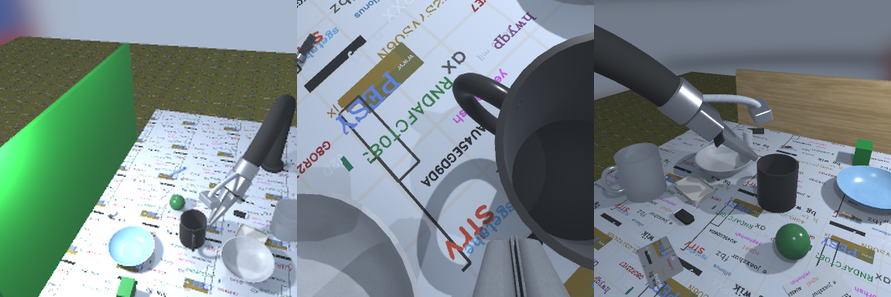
side offset from the gripper to the bolt at 304,49: 156 millimetres left
wrist-cam vertical offset from the gripper axis to the bolt at 304,49: 36 millimetres up
